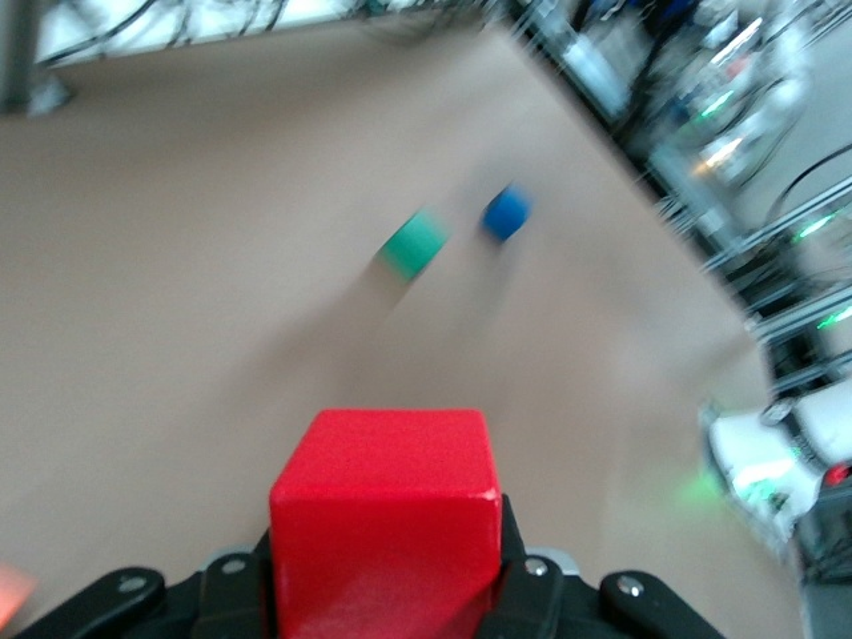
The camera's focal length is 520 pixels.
Operator: If a photographer sorted just the red block at (386, 495) and the blue block at (507, 212) into near and far layers, would the blue block at (507, 212) go in the foreground or the background?
1) the foreground 2) the background
Robot: 2) the background
Operator: Suppose the blue block at (507, 212) were placed in the red block at (386, 495)'s spot. Would it appear larger in the camera image than it does now?
1) no 2) yes
Robot: 2) yes
